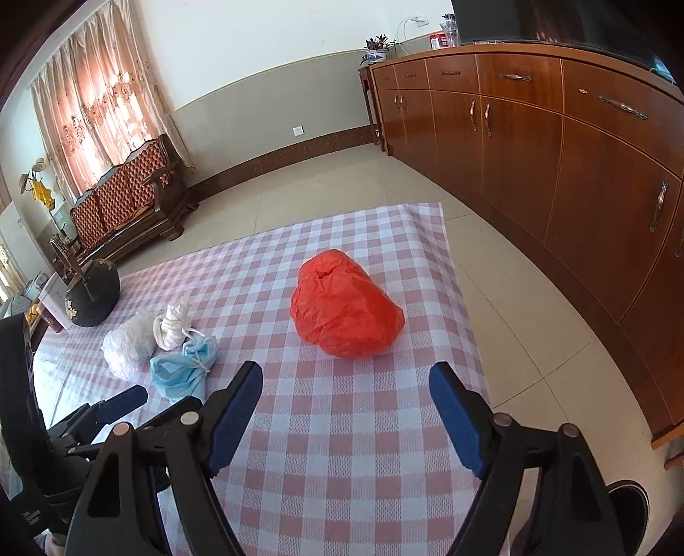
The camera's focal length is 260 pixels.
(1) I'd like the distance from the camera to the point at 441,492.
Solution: I'd say 0.4 feet.
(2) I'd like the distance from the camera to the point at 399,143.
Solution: I'd say 5.2 feet.
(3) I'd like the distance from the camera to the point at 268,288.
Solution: I'd say 0.9 feet.
